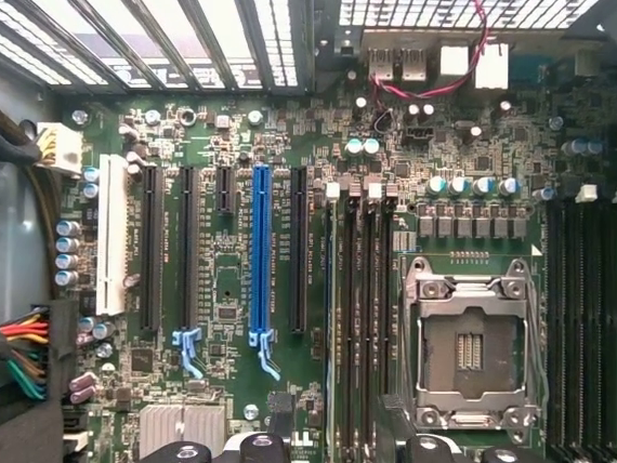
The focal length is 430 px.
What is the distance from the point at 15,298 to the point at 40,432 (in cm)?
6.8

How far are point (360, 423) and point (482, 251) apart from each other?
0.386 feet

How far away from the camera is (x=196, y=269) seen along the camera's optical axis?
0.785 ft

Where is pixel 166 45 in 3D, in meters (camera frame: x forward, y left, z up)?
(0.193, 0.064, 0.083)

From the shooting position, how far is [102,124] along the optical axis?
247 millimetres

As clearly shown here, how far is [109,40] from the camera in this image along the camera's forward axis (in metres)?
0.188

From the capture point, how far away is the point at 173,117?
0.247 m

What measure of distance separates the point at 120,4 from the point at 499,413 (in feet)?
0.869

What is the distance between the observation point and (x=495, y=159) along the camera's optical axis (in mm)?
242

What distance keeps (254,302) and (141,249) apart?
0.239 ft

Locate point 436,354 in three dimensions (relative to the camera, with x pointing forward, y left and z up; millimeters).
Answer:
(233, -71, -68)

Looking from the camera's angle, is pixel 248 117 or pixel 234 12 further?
pixel 248 117

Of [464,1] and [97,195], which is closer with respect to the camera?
[464,1]

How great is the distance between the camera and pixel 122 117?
24.7 centimetres

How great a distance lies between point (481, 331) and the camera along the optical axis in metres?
0.233

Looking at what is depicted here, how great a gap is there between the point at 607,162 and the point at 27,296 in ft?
1.082

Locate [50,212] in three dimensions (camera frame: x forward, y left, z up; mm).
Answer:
(239, 144, 11)

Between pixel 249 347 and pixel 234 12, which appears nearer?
pixel 234 12

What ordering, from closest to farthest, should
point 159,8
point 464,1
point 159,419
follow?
point 159,8
point 464,1
point 159,419

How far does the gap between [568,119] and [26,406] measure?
0.327 meters

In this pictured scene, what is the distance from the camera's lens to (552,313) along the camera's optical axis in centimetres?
23.4

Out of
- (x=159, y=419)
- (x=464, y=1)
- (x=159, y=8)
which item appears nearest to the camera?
(x=159, y=8)

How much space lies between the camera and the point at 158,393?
238mm
